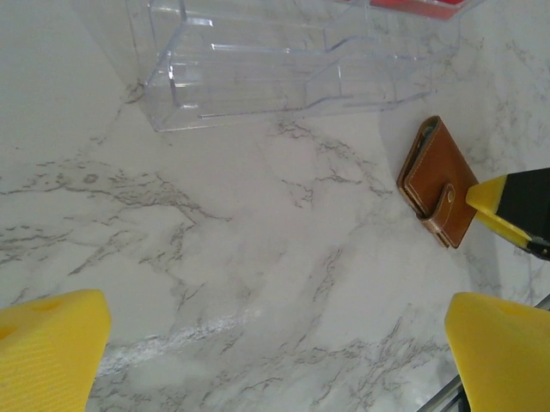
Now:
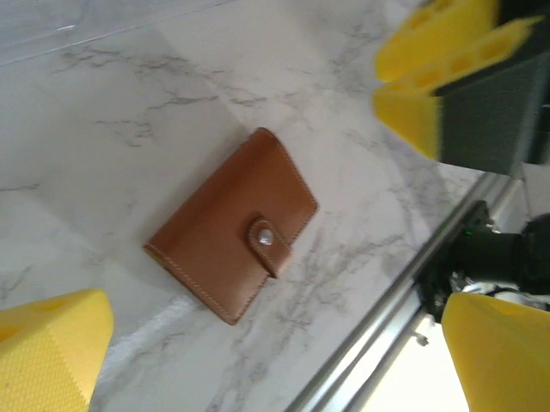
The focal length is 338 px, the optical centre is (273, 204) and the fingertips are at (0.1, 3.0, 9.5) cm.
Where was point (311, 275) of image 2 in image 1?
[383, 358]
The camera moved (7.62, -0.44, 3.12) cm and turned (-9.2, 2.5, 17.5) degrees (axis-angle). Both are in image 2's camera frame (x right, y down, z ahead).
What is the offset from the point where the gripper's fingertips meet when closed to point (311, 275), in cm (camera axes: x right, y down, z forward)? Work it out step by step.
Match in image 1: (383, 358)
Lens distortion: small
Without the rotation = (383, 358) rotated by (9.2, -2.5, -17.5) degrees = (393, 261)
Parallax in x = 393 - 311 = 82 px
Pixels from centre = 393 - 273 = 120 px
Depth = (focal length * move right - pixels from centre * move ahead) / parallax = (338 * 7.62 - 120 * 3.12) / 82 = (2575.56 - 374.4) / 82 = 2201.16 / 82 = 26.8 cm
Right of the camera = (x - centre x) * depth / focal length = (311 - 273) * 26.8 / 338 = 3.0 cm
Down from the camera = (y - centre y) * depth / focal length = (275 - 204) * 26.8 / 338 = 5.6 cm
Offset = (right, down, depth) - fingertips = (3.0, 5.6, 26.8) - (0.1, 3.0, 9.5) = (2.9, 2.6, 17.3) cm
Between the fingers? no
